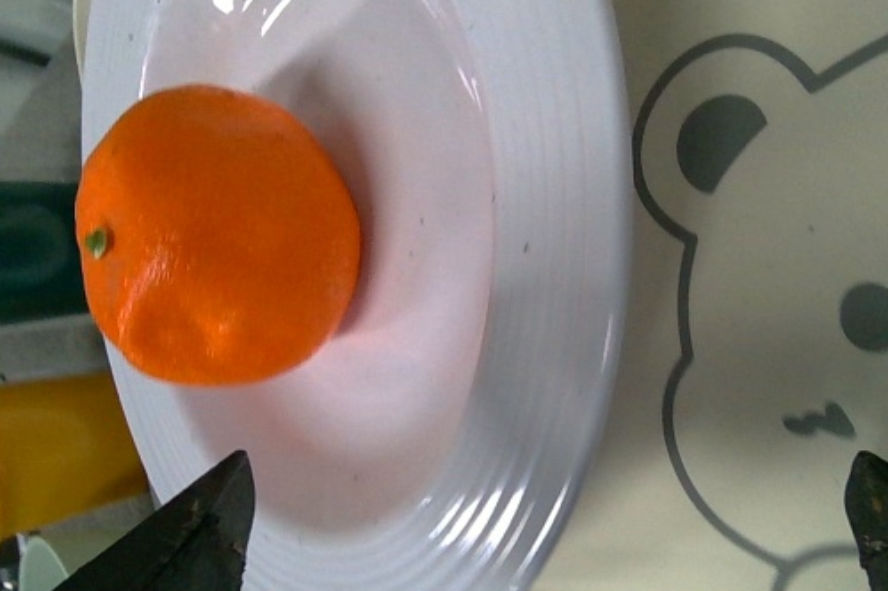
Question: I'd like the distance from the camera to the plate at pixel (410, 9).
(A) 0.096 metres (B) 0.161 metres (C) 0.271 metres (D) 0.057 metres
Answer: (B) 0.161 metres

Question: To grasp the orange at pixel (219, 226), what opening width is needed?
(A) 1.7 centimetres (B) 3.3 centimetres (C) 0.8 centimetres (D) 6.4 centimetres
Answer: (D) 6.4 centimetres

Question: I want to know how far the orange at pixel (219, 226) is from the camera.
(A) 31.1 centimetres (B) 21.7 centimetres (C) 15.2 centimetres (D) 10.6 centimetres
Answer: (C) 15.2 centimetres

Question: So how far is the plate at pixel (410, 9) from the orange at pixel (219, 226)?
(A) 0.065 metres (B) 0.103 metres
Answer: (A) 0.065 metres

